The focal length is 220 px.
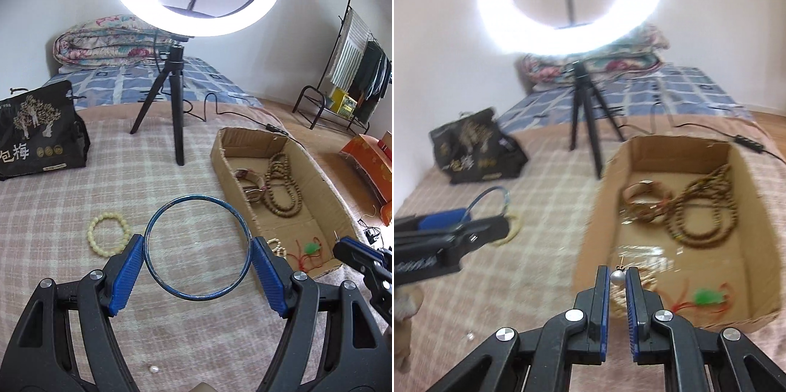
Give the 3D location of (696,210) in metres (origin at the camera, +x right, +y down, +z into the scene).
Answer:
(0.139, 0.017, 0.267)

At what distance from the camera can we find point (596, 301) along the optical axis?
0.09m

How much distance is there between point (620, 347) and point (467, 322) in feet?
0.61

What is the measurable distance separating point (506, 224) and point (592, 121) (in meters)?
0.25

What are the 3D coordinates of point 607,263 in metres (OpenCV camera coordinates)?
(0.019, 0.074, 0.236)

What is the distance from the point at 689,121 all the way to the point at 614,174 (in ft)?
1.07

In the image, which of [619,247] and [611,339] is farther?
[619,247]

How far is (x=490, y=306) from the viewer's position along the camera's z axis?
226mm

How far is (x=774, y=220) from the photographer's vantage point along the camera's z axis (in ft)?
0.73

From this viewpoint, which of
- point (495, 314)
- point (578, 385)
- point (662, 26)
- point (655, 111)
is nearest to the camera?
point (578, 385)

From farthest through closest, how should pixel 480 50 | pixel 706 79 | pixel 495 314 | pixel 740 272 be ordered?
pixel 706 79, pixel 480 50, pixel 495 314, pixel 740 272

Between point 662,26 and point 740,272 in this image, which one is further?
point 662,26

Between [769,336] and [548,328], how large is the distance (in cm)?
21.4

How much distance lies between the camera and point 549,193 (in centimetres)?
36.6

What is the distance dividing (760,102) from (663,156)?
164.4cm

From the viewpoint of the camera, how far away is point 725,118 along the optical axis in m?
0.48

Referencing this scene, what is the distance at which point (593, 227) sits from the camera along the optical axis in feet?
0.70

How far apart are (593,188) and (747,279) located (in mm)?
254

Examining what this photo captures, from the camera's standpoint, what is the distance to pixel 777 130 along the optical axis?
3.435 ft

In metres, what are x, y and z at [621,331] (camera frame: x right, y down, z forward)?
(0.027, 0.127, 0.180)

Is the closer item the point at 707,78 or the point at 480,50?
the point at 480,50

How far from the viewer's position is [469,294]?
244 millimetres

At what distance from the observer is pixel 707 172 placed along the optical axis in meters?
0.32
